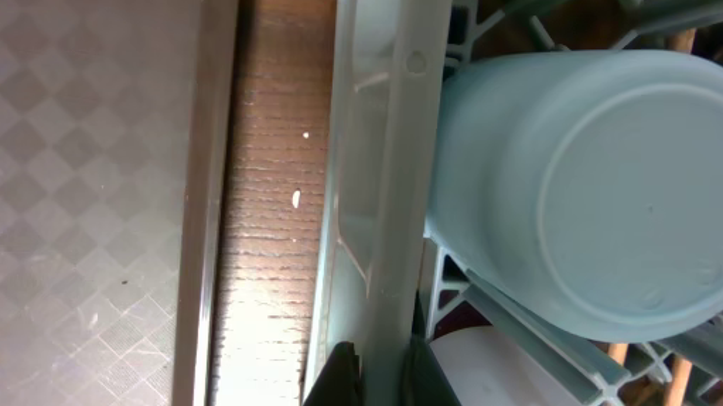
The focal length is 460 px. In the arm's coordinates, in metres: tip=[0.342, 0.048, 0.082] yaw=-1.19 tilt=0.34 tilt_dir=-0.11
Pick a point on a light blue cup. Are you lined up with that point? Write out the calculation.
Light blue cup: at (610, 198)
Going straight down, the gripper lands at: (329, 270)
Gap right in the image: about 0.040 m
Gap up in the image: about 0.039 m
Image right, in the arm's axes = (cos(yaw), sin(yaw)) = (cos(-1.19), sin(-1.19)) = (0.372, -0.928)
Image up, in the arm's axes = (-sin(yaw), cos(yaw)) = (0.928, 0.372)
Move = gap right * image right + gap up * image up = 0.040 * (0.372, -0.928) + 0.039 * (0.928, 0.372) = (0.051, -0.023) m
New position = tip + move = (0.342, 0.048) + (0.051, -0.023) = (0.393, 0.025) m
Length of the move = sqrt(0.051^2 + (-0.023)^2) = 0.056 m
Lined up (within 0.02 m)? 0.056 >= 0.02, so no
